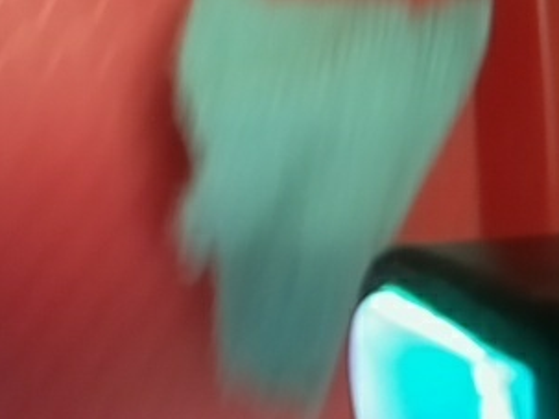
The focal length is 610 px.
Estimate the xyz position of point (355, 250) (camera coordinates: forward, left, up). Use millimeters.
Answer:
(115, -13, -7)

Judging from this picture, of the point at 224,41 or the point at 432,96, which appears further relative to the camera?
the point at 432,96

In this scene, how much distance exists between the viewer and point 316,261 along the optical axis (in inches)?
4.41

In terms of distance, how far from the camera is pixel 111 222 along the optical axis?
13.0 cm

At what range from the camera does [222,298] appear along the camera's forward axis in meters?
0.110

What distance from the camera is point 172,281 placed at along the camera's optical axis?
0.447 feet

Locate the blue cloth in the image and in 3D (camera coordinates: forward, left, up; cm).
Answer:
[320, 172], at (10.6, -0.7, 0.6)

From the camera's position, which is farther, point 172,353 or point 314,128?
point 172,353

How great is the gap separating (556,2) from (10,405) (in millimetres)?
149

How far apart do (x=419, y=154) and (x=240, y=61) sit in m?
0.040

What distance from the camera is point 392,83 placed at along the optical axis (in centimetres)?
10.8

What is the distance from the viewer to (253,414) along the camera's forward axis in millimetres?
148

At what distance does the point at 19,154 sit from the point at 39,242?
19 mm

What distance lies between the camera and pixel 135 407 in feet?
0.452

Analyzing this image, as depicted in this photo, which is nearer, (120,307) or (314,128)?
(314,128)

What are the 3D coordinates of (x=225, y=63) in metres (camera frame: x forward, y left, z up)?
(0.095, 0.008, 0.023)

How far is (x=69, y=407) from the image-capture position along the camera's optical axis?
5.21 inches

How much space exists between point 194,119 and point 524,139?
0.288ft
